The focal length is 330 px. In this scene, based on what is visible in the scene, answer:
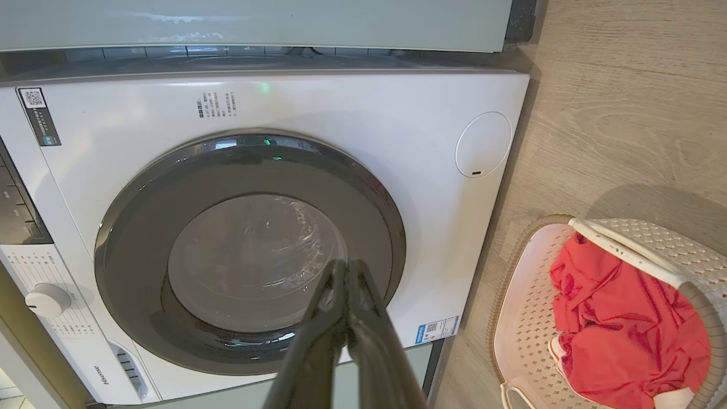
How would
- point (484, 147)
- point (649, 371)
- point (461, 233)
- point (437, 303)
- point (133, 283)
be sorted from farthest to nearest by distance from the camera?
point (437, 303) → point (461, 233) → point (484, 147) → point (133, 283) → point (649, 371)

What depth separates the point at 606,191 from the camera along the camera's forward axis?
1.539ft

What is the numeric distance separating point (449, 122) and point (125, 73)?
0.454 meters

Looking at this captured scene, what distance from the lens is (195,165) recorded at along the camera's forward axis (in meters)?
0.396

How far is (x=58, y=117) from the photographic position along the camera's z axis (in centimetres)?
36.6

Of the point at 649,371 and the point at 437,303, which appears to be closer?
the point at 649,371

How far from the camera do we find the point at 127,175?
16.20 inches

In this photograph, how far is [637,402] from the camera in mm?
378

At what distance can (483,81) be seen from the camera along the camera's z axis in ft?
1.708

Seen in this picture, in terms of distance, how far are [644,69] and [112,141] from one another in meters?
0.670

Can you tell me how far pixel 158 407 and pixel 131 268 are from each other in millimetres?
378

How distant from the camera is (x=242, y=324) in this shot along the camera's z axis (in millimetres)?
595

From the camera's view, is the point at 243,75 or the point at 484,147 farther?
the point at 484,147

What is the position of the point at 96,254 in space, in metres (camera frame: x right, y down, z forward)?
(-0.369, 0.068, 0.419)

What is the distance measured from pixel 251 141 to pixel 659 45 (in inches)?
19.62

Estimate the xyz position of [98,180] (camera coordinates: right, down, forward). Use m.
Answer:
(-0.352, -0.033, 0.406)

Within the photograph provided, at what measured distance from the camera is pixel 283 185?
0.455 meters

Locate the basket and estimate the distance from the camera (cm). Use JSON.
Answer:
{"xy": [702, 269], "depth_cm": 30.1}
